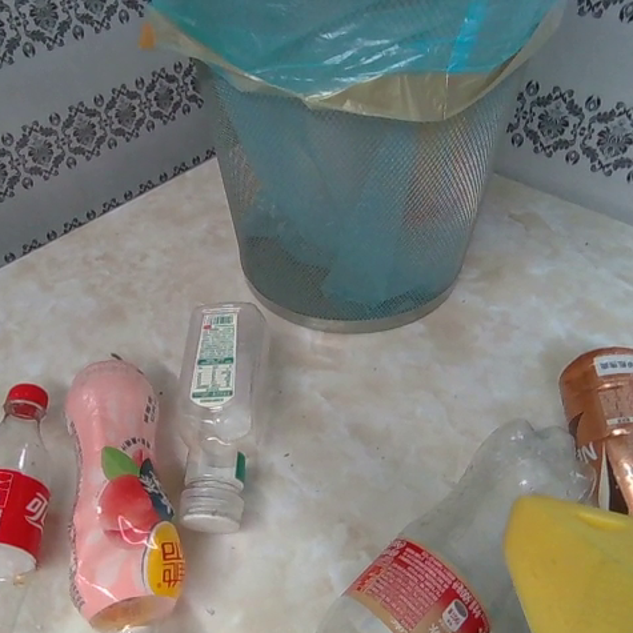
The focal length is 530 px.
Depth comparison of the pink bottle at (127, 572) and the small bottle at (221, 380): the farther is the small bottle.
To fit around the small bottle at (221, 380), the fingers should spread 59 mm.
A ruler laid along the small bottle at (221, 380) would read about 163 mm.
